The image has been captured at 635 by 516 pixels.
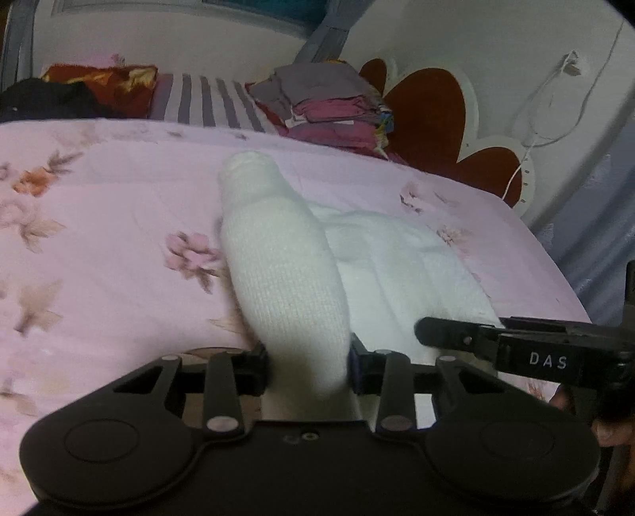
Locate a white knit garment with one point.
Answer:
[278, 254]

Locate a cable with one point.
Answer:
(577, 124)

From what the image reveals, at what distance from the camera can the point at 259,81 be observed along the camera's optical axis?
1476 millimetres

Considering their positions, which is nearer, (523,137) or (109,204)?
(109,204)

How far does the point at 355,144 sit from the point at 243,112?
0.503 meters

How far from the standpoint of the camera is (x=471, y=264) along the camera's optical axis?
44.2 centimetres

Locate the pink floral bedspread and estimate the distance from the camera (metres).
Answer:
[99,238], 0.193 metres

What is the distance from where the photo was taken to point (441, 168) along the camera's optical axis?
1184mm

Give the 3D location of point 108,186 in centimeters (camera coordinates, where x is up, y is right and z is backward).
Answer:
(8.4, -20.0, -23.0)

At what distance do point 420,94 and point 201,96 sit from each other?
105.8cm

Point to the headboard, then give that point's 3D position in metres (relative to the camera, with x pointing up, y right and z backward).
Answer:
(429, 111), at (0.771, 0.565, -1.192)

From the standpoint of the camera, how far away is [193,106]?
3.302 feet

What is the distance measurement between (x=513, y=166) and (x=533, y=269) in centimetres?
54.8

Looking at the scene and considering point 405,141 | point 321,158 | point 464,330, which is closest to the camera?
point 464,330

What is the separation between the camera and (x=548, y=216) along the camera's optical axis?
0.798 meters

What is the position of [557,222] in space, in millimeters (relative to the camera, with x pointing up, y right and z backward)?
(167, 844, -743)

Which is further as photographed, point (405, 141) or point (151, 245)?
point (405, 141)

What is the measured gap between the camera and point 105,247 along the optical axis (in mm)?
192

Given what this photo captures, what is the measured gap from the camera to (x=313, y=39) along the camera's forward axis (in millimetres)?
1337

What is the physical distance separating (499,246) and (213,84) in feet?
4.864

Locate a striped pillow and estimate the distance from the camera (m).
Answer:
[206,101], 1.077 m

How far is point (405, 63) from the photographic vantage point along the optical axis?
1310 millimetres
